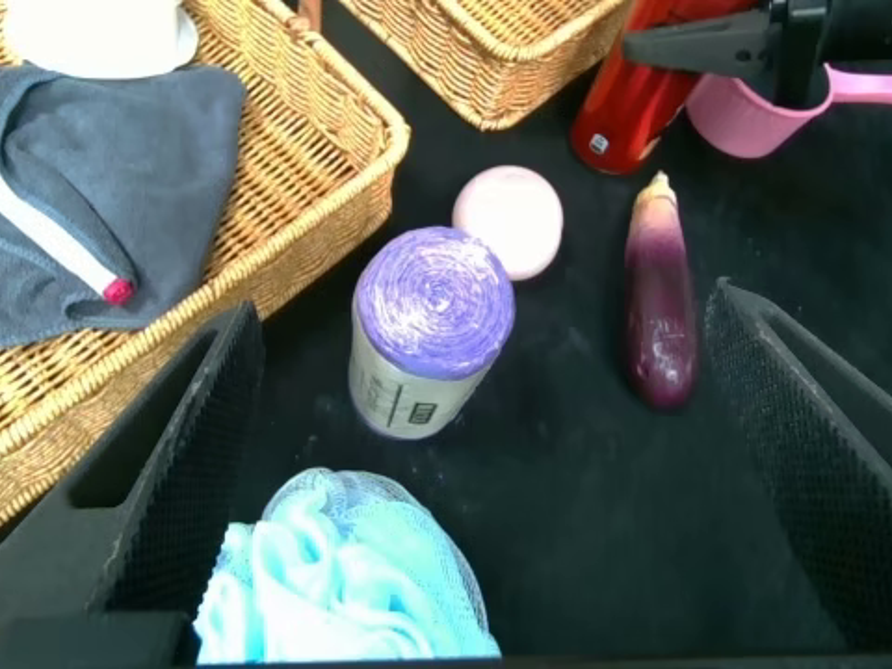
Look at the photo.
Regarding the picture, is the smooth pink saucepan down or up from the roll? Up
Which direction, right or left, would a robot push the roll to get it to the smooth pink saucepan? Right
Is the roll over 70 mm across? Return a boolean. False
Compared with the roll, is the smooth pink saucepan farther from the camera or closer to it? Farther
